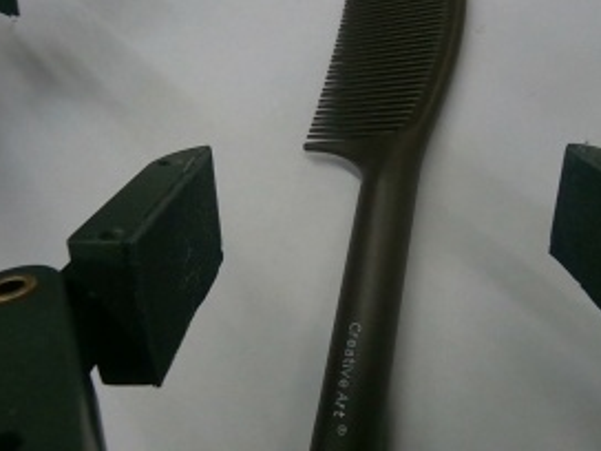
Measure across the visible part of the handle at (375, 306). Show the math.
True size: about 1.7 cm
Edge pixels: (342, 300), (398, 310)
Size in the image = sqrt((398 - 342)^2 + (310 - 300)^2) = 57 px
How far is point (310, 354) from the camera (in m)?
0.154
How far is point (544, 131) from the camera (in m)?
0.158
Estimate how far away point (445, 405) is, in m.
0.136
